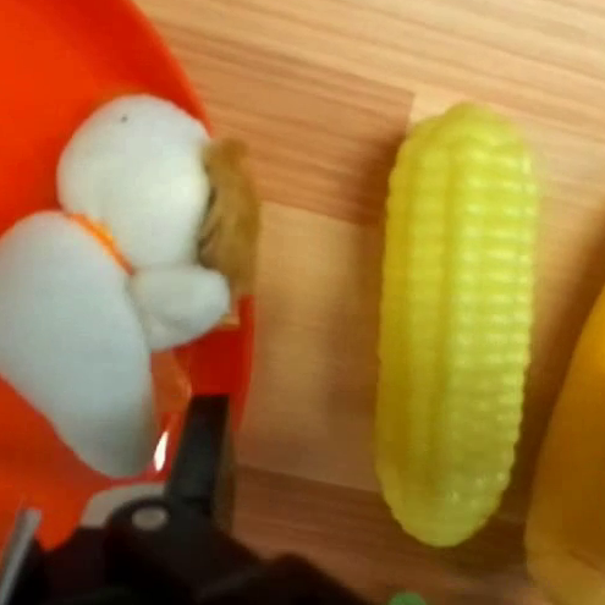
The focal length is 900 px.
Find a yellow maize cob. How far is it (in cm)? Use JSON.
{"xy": [466, 193], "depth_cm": 17.9}
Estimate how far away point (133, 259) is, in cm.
17.0
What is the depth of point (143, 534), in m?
0.110
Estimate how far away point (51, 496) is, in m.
0.208
